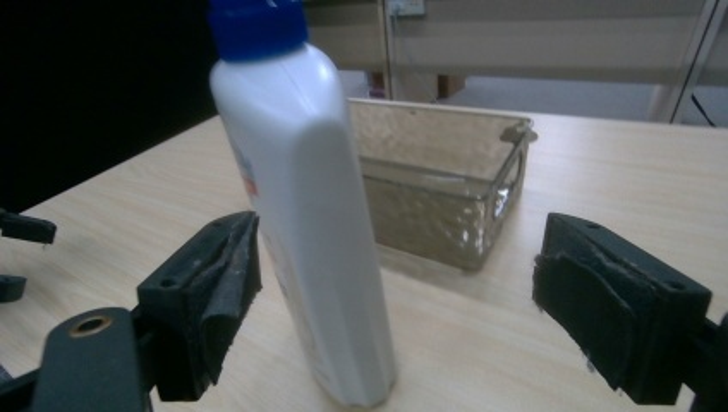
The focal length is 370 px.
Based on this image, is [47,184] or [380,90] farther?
[380,90]

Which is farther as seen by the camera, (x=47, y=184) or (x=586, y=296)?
(x=47, y=184)

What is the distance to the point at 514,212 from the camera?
0.37m

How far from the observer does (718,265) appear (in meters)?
0.29

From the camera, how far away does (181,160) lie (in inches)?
22.71

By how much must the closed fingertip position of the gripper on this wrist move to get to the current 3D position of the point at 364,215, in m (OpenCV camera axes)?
(-0.008, -0.002, 0.051)

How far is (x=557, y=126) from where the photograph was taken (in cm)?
51.1

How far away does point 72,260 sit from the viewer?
0.41 meters

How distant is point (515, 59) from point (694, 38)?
571mm

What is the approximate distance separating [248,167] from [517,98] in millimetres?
2437

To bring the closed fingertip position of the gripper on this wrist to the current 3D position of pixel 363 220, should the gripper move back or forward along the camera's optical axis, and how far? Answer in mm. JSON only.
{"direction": "forward", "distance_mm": 50}

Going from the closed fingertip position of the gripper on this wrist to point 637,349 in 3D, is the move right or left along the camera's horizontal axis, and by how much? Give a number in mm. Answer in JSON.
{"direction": "right", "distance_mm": 41}

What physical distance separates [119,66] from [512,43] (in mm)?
1433

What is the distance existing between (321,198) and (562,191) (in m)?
0.34

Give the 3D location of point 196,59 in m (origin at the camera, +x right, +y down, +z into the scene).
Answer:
(-0.572, -0.502, 1.272)

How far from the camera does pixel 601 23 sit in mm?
1353

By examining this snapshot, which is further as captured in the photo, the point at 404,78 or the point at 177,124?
the point at 404,78

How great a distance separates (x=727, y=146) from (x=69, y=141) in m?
1.35

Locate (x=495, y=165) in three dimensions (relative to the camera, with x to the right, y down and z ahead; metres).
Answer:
(0.145, -0.044, 0.410)

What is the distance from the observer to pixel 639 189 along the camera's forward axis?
0.38 m

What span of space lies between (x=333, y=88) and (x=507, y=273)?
237 mm

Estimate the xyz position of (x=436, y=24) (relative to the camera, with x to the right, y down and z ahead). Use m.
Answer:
(0.326, -0.804, 1.652)

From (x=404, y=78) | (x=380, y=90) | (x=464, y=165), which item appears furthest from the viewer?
(x=380, y=90)

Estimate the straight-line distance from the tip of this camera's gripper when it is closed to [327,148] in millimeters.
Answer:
40

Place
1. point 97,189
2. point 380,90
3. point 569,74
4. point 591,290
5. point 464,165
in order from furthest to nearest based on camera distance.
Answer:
1. point 380,90
2. point 569,74
3. point 97,189
4. point 464,165
5. point 591,290

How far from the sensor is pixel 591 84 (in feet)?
7.55

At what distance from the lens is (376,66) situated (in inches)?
75.76
